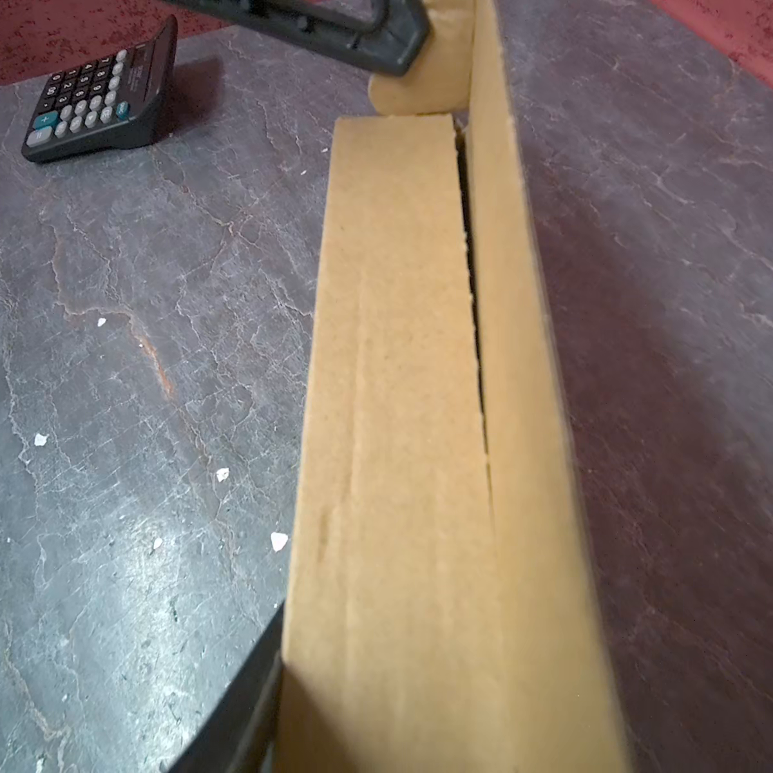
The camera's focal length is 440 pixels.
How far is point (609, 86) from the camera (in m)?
0.378
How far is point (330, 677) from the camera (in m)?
0.070
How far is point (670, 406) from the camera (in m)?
0.241
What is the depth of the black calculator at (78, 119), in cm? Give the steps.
True size ~ 14.1 cm
Edges: (21, 148), (169, 75)
Size in the image = sqrt((169 - 21)**2 + (148 - 75)**2) = 165 px
Distance from the camera = focal length * true size / size in the image = 440 * 14.1 / 165 = 37.6 cm
